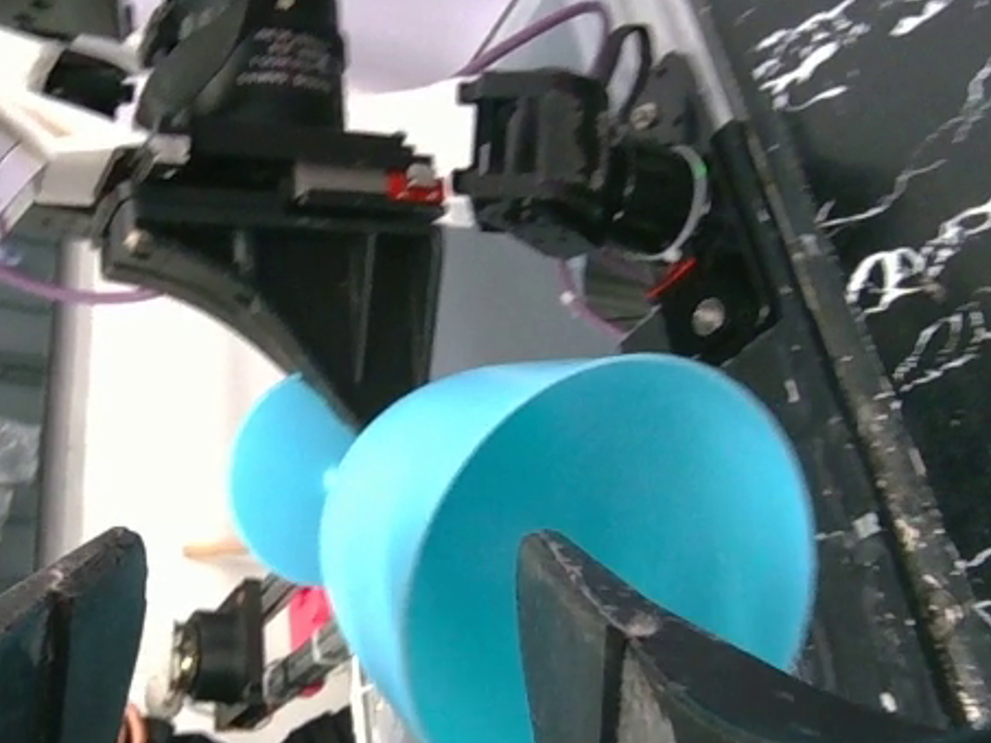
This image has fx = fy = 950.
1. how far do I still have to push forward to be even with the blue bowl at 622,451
Around 0.040 m forward.
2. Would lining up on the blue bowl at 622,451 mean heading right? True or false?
true
